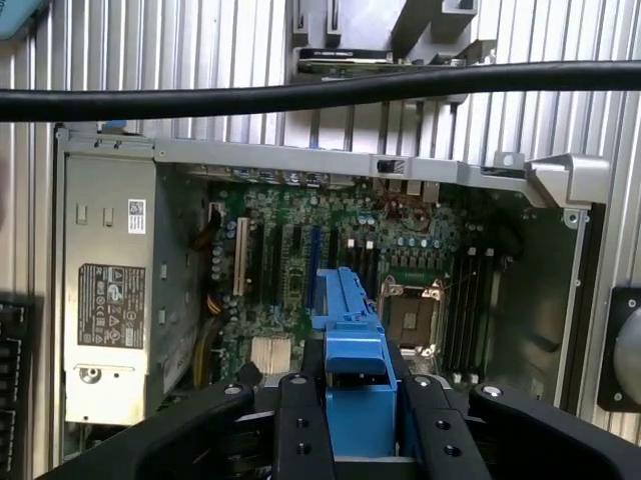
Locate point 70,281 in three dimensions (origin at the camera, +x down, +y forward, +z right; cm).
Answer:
(2.8, 29.6, -19.0)

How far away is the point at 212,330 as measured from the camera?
374 mm

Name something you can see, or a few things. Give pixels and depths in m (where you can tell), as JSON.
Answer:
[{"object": "blue carrier", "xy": [354, 351], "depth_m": 0.117}, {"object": "motherboard", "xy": [331, 259], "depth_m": 0.444}, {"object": "black cable", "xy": [300, 95]}]

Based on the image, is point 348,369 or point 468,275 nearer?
point 348,369

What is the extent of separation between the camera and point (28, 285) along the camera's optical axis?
0.47m

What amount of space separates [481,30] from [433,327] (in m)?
0.35

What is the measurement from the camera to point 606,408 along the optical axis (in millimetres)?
495

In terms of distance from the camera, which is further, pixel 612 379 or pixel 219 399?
pixel 612 379

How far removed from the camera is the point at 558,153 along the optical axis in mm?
464

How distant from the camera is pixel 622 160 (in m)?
0.47

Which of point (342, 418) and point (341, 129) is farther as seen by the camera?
point (341, 129)

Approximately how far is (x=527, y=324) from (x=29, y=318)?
1.794ft

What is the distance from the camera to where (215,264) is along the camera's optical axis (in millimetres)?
442

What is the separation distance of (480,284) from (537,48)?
11.10 inches

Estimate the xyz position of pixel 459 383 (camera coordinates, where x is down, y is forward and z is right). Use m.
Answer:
(0.164, 0.462, 0.164)

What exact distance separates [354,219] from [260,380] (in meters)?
0.20

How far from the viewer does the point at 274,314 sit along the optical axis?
45.4cm

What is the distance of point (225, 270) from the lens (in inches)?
17.50
